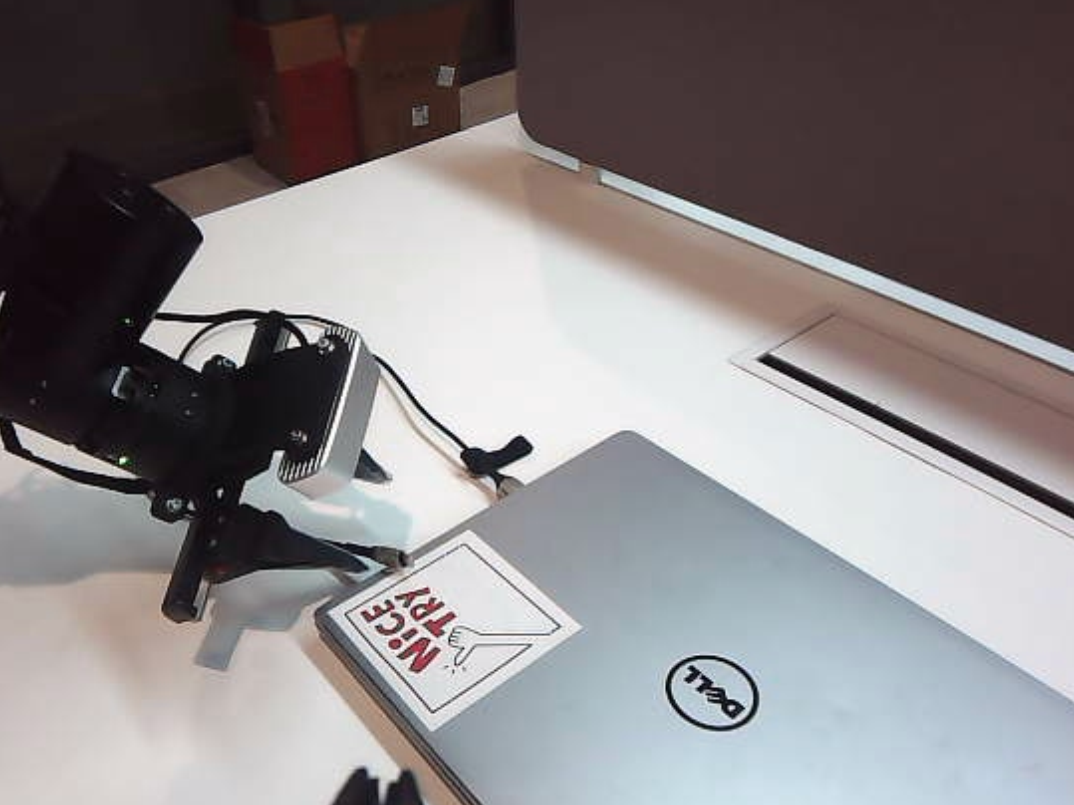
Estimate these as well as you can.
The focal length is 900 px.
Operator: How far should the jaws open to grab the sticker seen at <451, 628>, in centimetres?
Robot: 8.8cm or so.
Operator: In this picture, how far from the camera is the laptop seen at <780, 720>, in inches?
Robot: It's about 15.5in away.
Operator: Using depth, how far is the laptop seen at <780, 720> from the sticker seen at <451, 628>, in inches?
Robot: About 6.1in, straight-line.
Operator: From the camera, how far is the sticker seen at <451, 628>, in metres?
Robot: About 0.442m.
